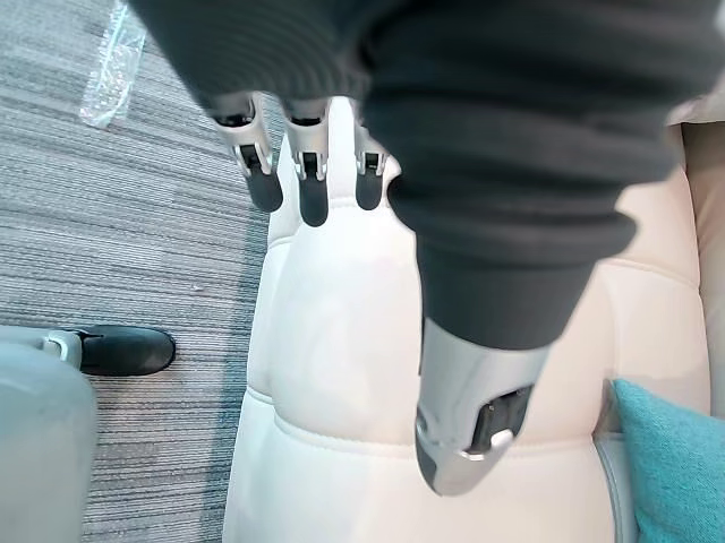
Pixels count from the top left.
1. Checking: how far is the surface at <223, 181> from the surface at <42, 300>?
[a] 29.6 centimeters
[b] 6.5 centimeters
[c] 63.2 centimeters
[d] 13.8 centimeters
[a]
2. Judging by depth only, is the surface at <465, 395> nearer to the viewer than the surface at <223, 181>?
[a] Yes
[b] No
[a]
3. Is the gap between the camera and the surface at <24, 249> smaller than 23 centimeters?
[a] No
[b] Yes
[a]
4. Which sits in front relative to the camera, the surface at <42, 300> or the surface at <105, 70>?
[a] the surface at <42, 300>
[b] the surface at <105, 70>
[a]
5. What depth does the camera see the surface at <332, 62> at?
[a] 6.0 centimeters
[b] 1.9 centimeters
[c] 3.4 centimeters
[a]
